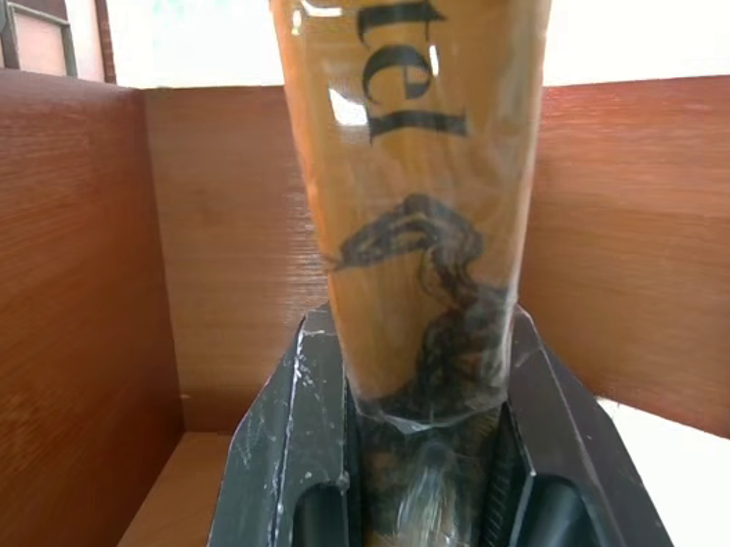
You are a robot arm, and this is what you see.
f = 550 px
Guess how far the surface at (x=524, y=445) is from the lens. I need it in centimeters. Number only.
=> 6.1
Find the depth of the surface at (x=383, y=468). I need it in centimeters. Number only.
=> 6.3
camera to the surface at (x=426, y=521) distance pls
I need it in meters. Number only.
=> 0.064
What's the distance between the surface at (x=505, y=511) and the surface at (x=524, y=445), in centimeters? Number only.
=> 0.9
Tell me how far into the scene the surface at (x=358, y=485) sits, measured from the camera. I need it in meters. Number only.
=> 0.064
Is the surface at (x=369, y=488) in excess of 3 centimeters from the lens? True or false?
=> True.
